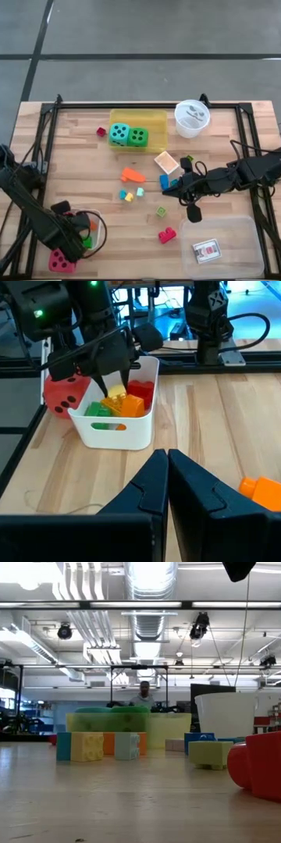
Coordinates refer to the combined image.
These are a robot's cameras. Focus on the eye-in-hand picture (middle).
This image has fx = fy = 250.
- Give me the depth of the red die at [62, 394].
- ~18.7 inches
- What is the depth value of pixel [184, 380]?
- ~23.4 inches
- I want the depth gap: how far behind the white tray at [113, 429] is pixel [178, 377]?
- ~7.2 inches
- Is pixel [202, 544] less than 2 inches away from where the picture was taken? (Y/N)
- N
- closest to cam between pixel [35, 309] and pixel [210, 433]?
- pixel [35, 309]
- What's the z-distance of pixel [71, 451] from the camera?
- ~17.7 inches
